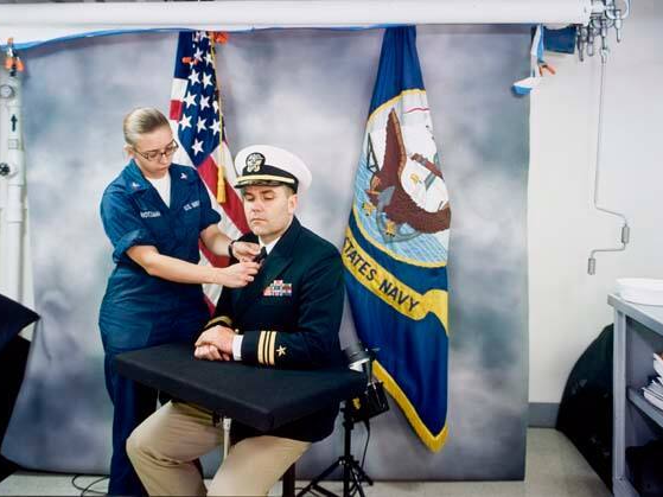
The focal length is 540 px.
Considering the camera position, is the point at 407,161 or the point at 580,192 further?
the point at 580,192

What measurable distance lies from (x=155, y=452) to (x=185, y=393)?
0.37 m

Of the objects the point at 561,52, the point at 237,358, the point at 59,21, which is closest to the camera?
the point at 237,358

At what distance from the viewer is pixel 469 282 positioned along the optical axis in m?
2.50

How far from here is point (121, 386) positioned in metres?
2.16

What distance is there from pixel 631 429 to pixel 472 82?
1.69 meters

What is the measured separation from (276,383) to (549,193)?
211cm

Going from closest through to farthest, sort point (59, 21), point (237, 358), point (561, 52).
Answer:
point (237, 358) < point (59, 21) < point (561, 52)

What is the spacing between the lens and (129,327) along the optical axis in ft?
7.05

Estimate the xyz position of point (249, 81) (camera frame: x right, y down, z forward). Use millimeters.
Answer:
(-374, -764, 2451)

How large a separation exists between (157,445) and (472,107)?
1893 mm

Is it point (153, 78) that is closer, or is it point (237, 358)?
point (237, 358)

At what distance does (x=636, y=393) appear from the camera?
228 cm

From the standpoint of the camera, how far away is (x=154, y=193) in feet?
7.00

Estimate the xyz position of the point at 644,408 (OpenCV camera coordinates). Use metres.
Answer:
(1.27, 0.65, 2.19)

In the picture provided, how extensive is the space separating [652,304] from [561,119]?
46.0 inches

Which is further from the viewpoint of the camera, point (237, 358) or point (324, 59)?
point (324, 59)

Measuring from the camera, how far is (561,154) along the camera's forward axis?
294 centimetres

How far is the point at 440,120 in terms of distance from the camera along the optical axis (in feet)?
8.06

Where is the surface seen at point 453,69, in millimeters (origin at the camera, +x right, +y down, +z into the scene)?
(554, -812, 2441)

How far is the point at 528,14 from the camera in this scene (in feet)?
7.29

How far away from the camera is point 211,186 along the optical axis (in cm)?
239

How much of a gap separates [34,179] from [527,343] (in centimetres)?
242
